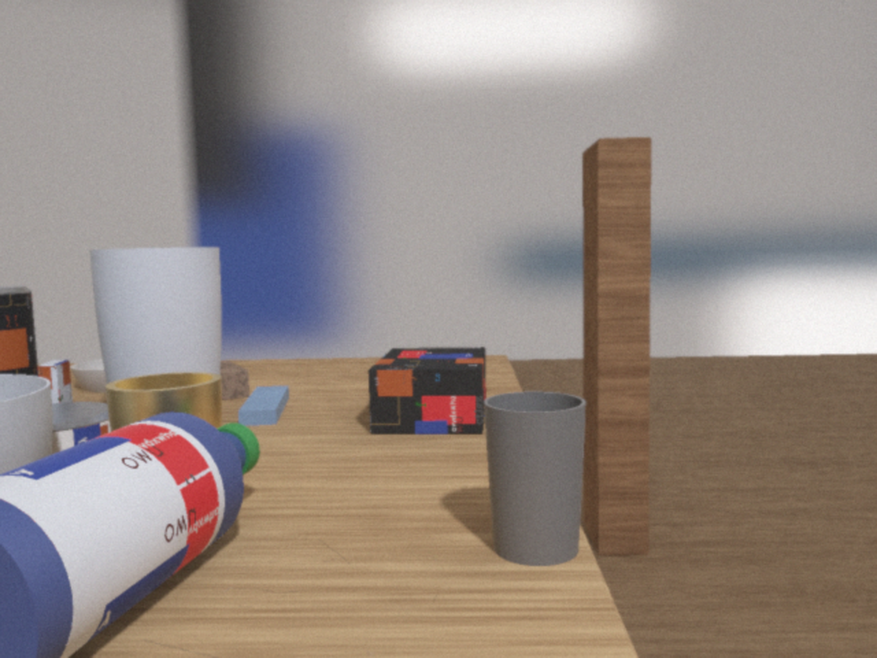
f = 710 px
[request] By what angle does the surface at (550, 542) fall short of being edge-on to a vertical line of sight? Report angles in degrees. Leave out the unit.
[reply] 3
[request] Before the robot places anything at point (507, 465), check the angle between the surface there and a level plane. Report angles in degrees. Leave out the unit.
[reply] 87
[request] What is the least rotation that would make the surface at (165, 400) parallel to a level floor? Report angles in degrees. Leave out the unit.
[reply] 90
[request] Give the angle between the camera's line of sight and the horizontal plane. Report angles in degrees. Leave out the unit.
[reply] 6
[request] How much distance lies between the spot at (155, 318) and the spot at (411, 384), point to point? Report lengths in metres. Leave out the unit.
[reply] 0.20
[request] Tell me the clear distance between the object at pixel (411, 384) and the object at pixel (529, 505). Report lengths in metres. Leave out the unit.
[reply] 0.19
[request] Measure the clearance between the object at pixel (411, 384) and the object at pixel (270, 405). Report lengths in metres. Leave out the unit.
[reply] 0.09
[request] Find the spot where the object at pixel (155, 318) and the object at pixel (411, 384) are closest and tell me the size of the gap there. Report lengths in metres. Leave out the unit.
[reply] 0.13
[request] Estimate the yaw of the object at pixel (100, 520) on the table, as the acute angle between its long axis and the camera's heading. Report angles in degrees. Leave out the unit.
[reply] 12
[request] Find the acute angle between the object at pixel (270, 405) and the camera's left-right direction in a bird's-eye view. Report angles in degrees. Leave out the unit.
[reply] 84
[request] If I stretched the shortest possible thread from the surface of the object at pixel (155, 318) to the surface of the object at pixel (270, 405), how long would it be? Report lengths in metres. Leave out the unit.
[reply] 0.02
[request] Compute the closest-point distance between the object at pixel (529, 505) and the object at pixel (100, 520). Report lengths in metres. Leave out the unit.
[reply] 0.12
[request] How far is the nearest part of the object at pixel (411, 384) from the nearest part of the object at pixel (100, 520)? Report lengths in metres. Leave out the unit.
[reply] 0.17
